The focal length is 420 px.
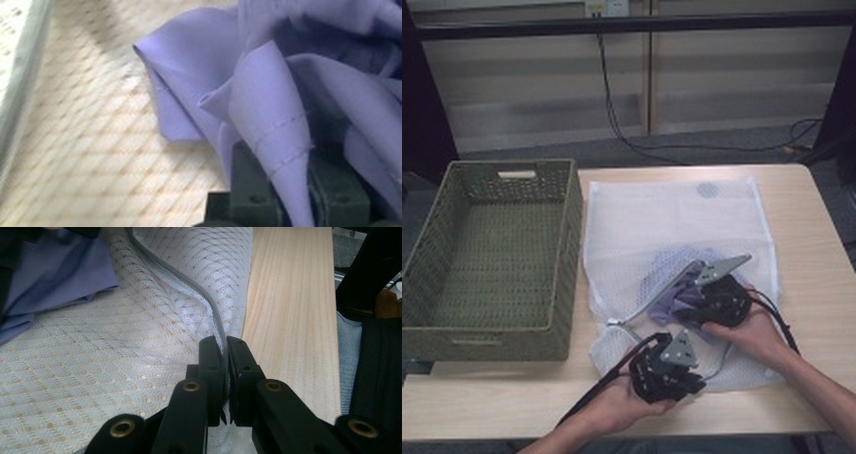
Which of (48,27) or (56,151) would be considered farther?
(48,27)

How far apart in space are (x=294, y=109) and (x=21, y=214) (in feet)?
0.291

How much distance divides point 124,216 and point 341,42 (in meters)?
0.077

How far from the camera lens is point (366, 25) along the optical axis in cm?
9.2

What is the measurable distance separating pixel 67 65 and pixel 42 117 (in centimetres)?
2.1

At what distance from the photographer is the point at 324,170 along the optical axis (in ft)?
0.285

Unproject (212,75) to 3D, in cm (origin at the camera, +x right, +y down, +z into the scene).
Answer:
(0.4, -1.1, 12.5)

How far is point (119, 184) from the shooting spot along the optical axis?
127mm

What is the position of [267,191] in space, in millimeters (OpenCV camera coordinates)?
(14, 16, 82)

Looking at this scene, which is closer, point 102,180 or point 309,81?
point 309,81

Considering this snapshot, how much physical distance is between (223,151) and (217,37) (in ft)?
0.138

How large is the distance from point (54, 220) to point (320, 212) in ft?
0.270

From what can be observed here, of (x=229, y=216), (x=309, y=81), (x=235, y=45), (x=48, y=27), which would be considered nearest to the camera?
(x=229, y=216)

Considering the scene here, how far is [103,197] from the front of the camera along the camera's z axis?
0.126 metres

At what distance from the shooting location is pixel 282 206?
83 mm

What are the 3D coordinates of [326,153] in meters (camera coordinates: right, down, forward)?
(0.030, 0.009, 0.095)

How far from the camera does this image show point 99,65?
15.2 centimetres

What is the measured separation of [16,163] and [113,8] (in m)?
0.068

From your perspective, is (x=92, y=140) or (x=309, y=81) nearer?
(x=309, y=81)

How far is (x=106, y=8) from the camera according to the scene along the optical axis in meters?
0.167

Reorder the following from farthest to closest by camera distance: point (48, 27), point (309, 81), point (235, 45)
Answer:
point (48, 27)
point (235, 45)
point (309, 81)

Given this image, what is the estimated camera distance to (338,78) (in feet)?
0.298

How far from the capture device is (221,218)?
8.2 cm
